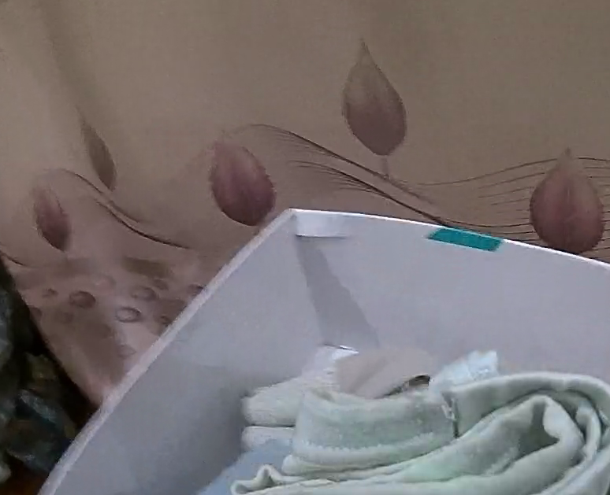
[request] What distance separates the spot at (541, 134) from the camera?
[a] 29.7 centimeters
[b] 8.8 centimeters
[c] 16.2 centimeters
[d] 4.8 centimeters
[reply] a
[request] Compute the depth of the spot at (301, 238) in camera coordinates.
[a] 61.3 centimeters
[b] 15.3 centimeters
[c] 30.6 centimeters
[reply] c
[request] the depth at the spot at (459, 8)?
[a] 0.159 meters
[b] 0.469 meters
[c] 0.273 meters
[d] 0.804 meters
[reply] c
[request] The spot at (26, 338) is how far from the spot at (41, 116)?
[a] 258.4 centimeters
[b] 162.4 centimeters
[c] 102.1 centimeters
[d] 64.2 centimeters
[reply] d
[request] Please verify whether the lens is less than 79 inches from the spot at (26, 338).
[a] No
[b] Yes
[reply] b
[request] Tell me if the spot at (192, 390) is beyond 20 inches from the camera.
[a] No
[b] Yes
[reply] a
